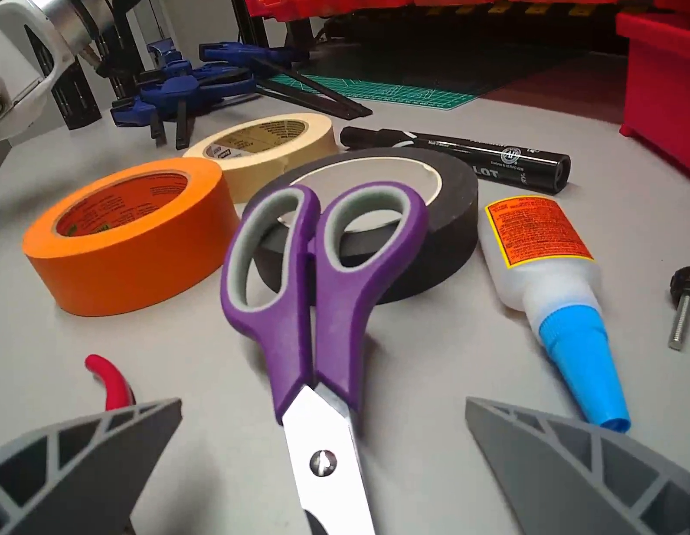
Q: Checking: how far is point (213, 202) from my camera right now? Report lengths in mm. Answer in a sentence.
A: The distance between the lens and point (213, 202) is 207 mm.
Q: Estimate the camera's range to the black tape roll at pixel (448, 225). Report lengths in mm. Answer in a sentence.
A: Seen from the camera, the black tape roll at pixel (448, 225) lies at a depth of 163 mm.
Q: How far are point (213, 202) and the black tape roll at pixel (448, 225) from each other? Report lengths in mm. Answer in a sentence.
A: Taking depth into account, point (213, 202) and the black tape roll at pixel (448, 225) are 115 mm apart.
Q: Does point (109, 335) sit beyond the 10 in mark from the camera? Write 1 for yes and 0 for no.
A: 0
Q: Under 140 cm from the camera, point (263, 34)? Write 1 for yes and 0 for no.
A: 1
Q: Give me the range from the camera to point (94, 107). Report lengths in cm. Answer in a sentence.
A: The distance from the camera to point (94, 107) is 70 cm.
